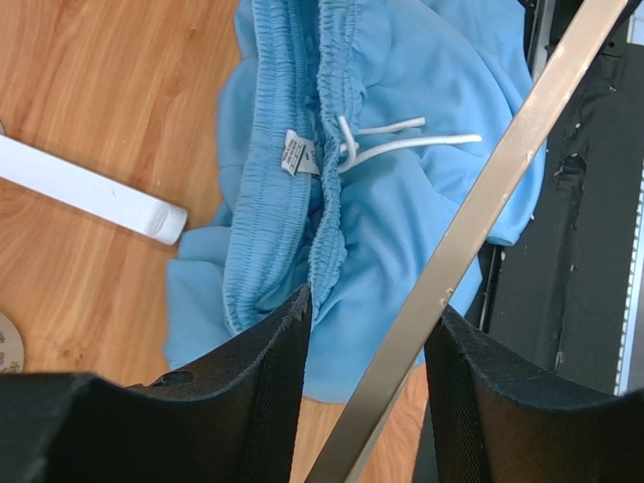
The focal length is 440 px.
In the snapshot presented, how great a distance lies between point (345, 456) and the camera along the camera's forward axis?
0.341ft

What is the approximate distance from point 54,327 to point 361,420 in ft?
1.060

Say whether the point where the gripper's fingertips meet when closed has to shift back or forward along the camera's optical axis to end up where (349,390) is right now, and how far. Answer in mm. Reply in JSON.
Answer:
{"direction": "forward", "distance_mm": 161}

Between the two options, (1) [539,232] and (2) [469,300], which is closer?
(2) [469,300]

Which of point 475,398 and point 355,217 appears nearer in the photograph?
point 475,398

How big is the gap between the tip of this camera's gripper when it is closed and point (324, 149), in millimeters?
191

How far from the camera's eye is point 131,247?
35.8 cm

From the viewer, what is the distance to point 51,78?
376 mm

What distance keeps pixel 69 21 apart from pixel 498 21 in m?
0.367

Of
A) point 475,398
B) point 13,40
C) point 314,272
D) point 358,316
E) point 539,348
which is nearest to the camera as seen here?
point 475,398

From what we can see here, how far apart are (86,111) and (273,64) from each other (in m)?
0.166

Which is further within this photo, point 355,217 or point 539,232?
point 539,232

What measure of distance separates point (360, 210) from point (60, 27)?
0.292 meters

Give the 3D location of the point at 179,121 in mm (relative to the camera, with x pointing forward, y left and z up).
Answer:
(372, 116, 99)

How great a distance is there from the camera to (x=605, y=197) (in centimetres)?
36.0

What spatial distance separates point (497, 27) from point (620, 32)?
0.403 ft

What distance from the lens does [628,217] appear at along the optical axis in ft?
1.174

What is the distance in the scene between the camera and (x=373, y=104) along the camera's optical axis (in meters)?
0.363

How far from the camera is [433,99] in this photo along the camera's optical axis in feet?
1.156

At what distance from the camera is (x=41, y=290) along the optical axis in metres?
0.353

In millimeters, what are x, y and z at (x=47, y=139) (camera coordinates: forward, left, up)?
(369, 216, 81)

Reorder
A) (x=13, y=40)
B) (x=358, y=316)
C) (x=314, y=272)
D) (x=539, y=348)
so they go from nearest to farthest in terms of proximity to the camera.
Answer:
(x=314, y=272)
(x=358, y=316)
(x=539, y=348)
(x=13, y=40)

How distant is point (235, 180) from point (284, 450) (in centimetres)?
25.4

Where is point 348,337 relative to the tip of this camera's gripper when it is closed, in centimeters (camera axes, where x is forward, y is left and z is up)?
(16.9, -0.4, -5.0)

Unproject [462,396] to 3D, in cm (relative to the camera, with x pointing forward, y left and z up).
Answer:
(8.5, -2.9, -3.1)

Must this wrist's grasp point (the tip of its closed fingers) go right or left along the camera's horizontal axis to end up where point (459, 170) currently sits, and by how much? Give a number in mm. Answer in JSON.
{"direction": "right", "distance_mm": 93}

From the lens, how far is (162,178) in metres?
0.365
